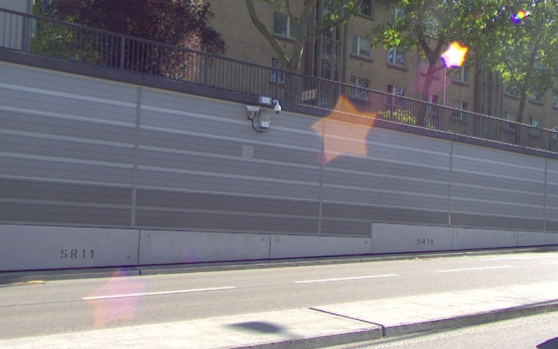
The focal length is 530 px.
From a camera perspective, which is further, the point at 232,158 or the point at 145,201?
the point at 232,158

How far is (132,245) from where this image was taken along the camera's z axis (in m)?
13.5

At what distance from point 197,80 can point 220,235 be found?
424 centimetres

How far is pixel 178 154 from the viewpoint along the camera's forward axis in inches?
567

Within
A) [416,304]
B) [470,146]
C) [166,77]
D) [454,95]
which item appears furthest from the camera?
[454,95]

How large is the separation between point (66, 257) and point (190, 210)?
11.3 ft

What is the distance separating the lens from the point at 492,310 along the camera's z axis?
274 inches

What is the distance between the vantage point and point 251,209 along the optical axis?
15.6m

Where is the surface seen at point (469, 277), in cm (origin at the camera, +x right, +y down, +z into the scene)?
(398, 208, 1127)

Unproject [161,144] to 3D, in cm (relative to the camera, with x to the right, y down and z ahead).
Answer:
(-314, -76, 1412)

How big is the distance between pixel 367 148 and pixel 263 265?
19.3ft

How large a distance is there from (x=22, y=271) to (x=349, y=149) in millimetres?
10541

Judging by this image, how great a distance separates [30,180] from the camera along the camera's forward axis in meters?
12.3

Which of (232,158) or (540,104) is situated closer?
(232,158)

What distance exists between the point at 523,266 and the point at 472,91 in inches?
1248

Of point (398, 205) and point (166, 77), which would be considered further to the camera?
point (398, 205)

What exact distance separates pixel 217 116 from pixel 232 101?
25.1 inches

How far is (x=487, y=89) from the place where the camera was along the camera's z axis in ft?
144

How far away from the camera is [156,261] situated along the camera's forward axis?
45.3ft

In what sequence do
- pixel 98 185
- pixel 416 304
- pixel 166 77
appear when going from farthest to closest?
pixel 166 77, pixel 98 185, pixel 416 304

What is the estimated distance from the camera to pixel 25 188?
1226cm

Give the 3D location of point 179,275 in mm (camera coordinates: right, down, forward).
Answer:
(-2307, 2241, 12171)

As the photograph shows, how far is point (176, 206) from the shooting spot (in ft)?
46.9
